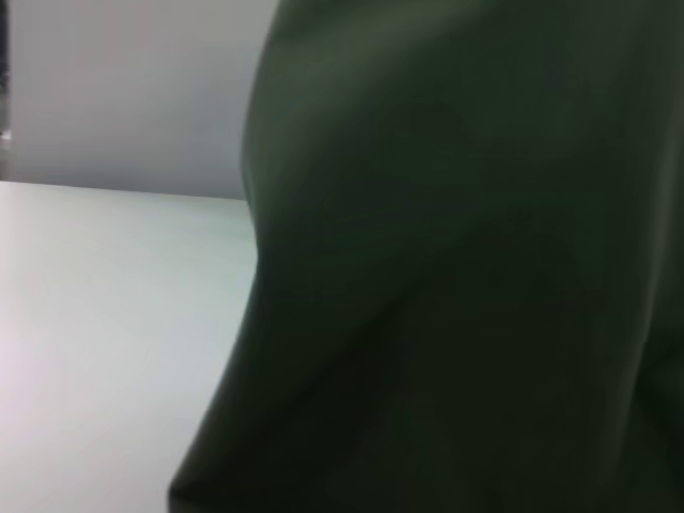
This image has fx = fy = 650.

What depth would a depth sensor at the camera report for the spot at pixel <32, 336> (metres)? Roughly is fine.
0.36 metres
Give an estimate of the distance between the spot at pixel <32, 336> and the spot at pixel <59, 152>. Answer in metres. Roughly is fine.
0.36 metres
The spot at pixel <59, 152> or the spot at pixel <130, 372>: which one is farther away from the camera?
the spot at pixel <59, 152>
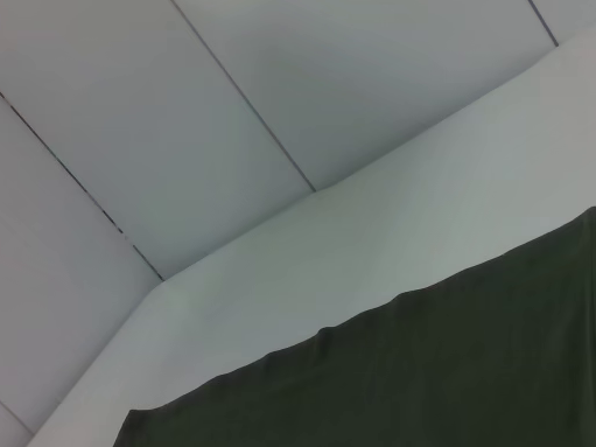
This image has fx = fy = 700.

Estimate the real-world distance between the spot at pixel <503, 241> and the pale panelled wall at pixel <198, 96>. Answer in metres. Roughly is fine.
0.64 metres
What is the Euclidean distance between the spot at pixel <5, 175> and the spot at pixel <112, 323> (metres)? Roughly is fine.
0.30 metres
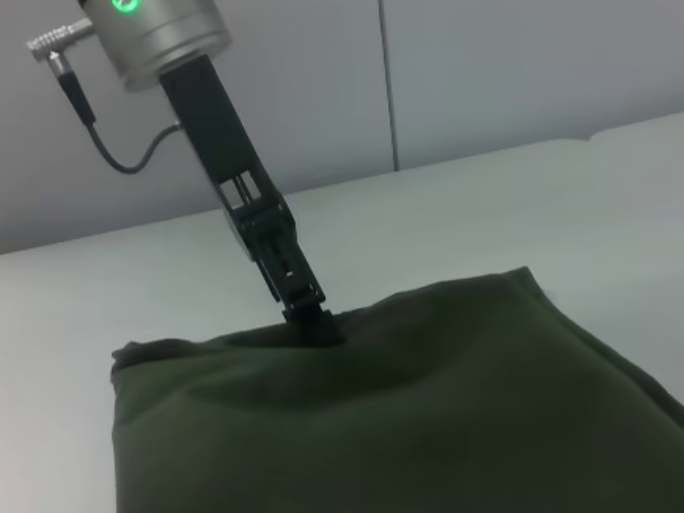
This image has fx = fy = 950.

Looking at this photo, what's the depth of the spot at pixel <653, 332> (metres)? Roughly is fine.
0.48 metres
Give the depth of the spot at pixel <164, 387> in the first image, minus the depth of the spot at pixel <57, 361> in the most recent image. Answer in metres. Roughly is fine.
-0.21 metres
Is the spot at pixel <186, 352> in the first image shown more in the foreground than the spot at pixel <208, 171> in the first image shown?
yes
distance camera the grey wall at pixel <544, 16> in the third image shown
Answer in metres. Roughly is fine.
0.81 metres
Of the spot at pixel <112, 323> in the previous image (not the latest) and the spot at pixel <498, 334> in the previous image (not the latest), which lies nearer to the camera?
the spot at pixel <498, 334> in the previous image (not the latest)
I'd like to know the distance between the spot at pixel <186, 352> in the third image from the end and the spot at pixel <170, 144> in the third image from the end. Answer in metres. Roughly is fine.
0.38 metres
